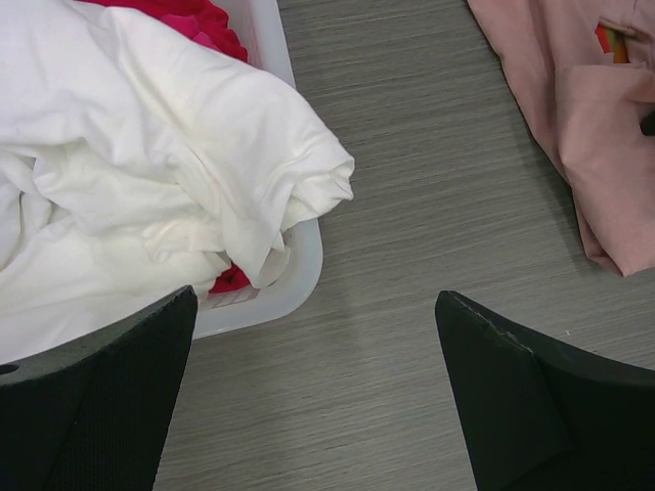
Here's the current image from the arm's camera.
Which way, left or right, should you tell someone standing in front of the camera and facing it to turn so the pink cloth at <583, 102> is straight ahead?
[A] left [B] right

A

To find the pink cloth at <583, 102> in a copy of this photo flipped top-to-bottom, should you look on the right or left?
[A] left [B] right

B

